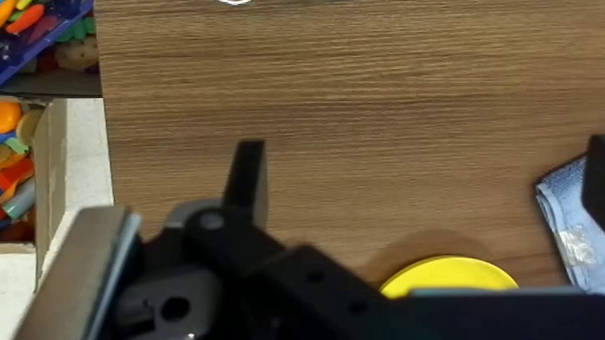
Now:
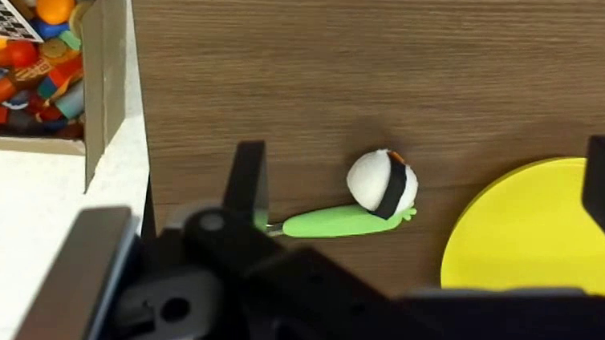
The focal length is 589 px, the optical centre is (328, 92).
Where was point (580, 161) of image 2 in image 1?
[457, 257]
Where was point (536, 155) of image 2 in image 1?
[419, 254]
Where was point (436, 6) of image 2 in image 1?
[339, 155]
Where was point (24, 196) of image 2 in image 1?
out of view
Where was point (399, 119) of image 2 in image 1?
[317, 236]
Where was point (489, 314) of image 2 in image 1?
on the gripper
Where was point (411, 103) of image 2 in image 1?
[324, 224]
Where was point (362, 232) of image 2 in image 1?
hidden
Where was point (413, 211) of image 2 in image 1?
hidden
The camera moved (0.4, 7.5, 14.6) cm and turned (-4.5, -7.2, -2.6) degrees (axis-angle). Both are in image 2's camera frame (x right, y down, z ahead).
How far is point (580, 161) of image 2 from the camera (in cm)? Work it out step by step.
Same point in image 1: (457, 257)
Lens distortion: small
With the camera's turn undone = (457, 257) rotated by (4.5, 7.2, 2.6) degrees = (527, 220)
Disparity in y = 220 - 161 = 59 px
Pixels from centre = 220 - 92 = 128 px
Depth = (focal length * move down - pixels from centre * move ahead) / disparity = (589 * 7.5 - 128 * 14.6) / 59 = (4417.5 - 1868.8) / 59 = 2548.7 / 59 = 43.2 cm
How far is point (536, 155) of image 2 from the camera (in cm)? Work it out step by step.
Same point in image 1: (419, 254)
Lens distortion: small
With the camera's turn undone = (419, 254) rotated by (4.5, 7.2, 2.6) degrees = (488, 214)
Disparity in y = 214 - 155 = 59 px
Pixels from centre = 214 - 92 = 122 px
Depth = (focal length * move down - pixels from centre * move ahead) / disparity = (589 * 7.5 - 122 * 14.6) / 59 = (4417.5 - 1781.2) / 59 = 2636.3 / 59 = 44.7 cm
